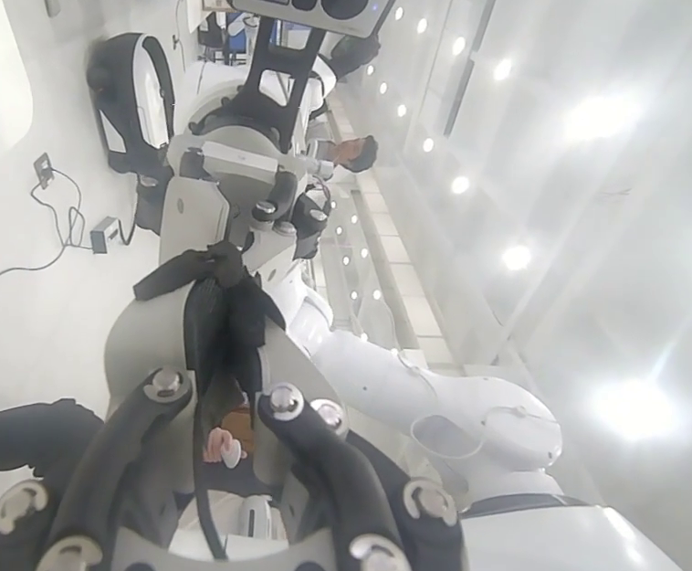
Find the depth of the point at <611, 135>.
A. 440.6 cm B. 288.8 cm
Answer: A.
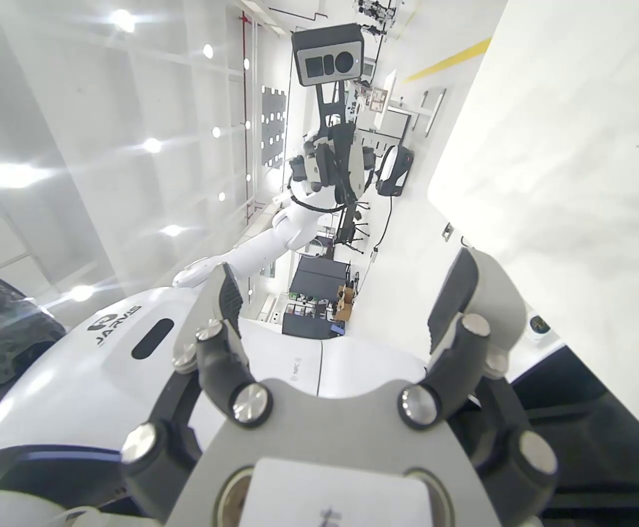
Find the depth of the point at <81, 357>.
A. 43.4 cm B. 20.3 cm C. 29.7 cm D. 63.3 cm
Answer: C.
